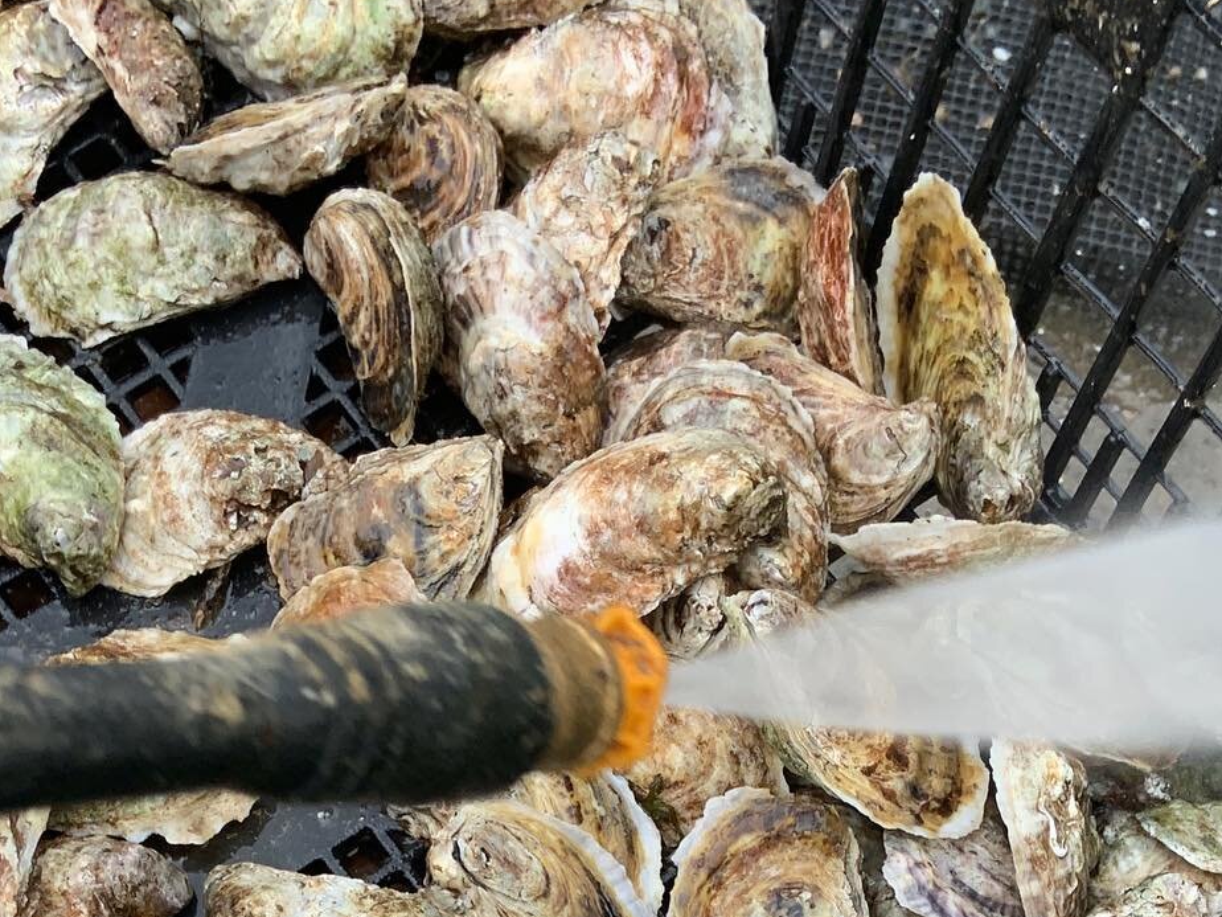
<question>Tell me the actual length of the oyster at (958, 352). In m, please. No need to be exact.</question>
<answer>0.08 m</answer>
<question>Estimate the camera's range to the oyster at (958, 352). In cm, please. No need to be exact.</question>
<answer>63 cm</answer>
